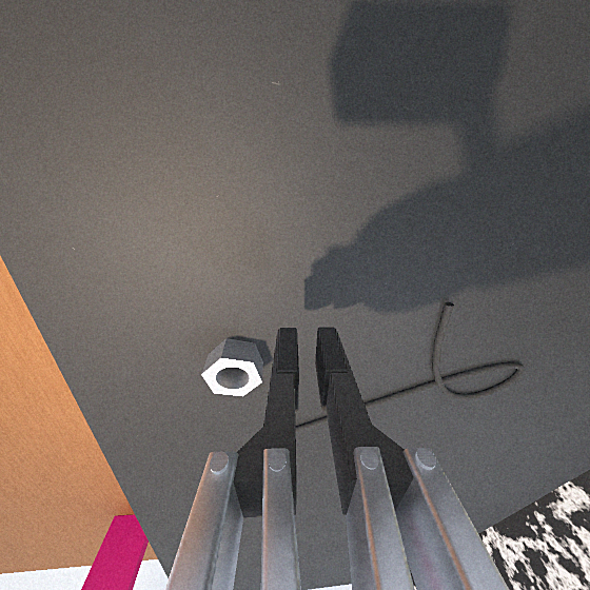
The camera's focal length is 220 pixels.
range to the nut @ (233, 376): 0.175 m
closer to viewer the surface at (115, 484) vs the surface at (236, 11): the surface at (236, 11)
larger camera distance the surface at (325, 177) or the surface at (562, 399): the surface at (562, 399)
